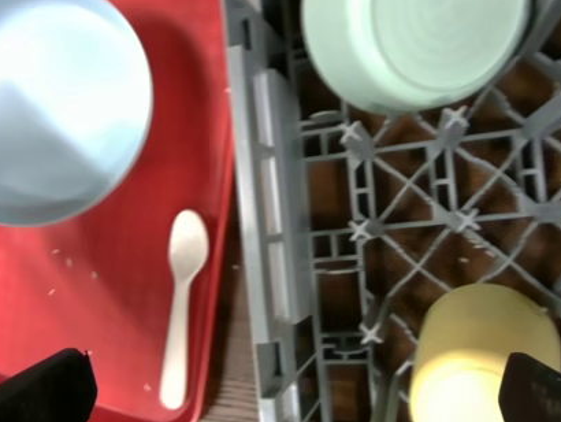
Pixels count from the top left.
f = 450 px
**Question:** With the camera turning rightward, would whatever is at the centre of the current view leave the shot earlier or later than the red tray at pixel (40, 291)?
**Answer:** Later.

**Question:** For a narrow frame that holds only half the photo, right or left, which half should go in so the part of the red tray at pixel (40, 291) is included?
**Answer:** Left.

